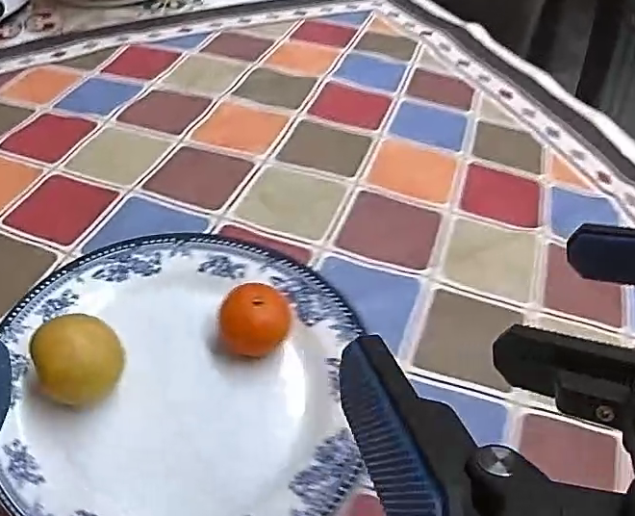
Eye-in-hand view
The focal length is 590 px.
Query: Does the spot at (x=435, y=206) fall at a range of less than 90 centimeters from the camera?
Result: yes
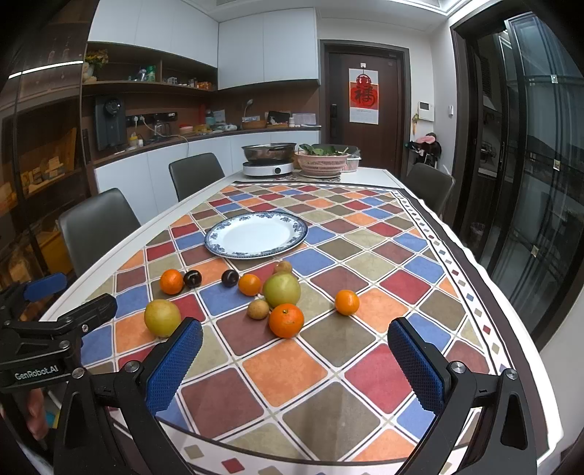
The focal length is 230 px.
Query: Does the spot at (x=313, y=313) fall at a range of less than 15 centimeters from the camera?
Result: no
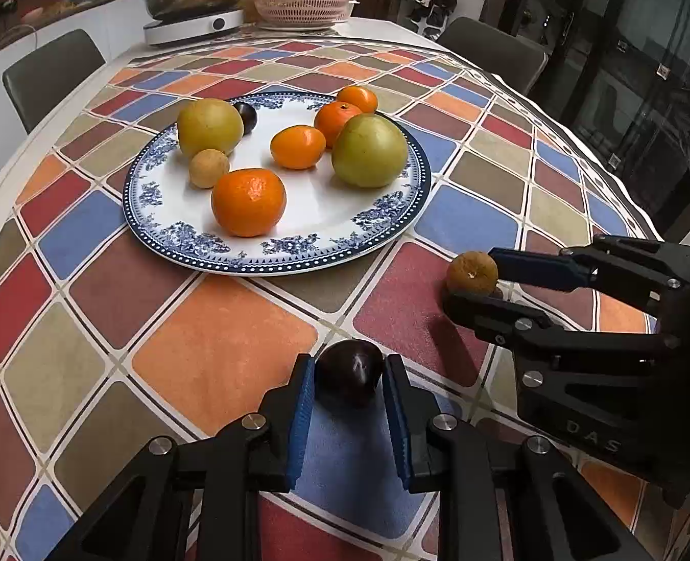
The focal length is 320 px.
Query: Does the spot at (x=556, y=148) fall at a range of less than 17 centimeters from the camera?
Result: no
